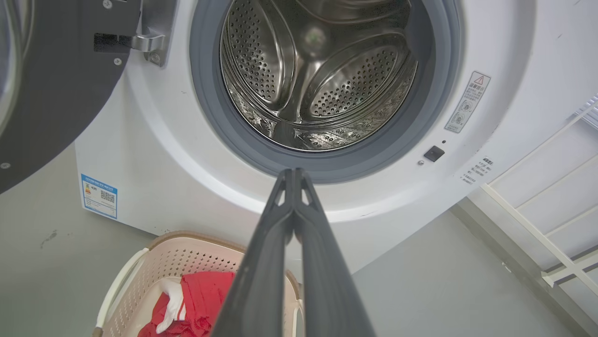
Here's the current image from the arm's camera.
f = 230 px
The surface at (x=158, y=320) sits 0.39 m from the camera.
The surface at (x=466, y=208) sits 1.47 m from the camera.
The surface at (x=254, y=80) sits 0.71 m from the camera.
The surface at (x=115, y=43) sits 0.24 m from the camera.
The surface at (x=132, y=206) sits 0.45 m from the camera.
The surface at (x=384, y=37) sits 0.61 m from the camera.
